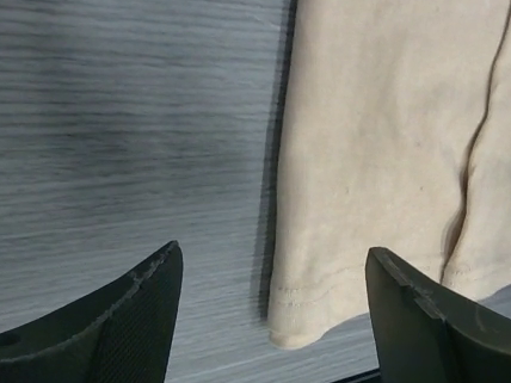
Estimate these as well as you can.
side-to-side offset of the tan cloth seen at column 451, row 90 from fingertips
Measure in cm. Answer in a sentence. The arm's lateral step to align the jaws with the tan cloth seen at column 451, row 90 is 7.8 cm to the right.
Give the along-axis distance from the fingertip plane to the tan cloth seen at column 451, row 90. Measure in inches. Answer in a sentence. The gripper's remaining advance to be level with the tan cloth seen at column 451, row 90 is 3.6 in.
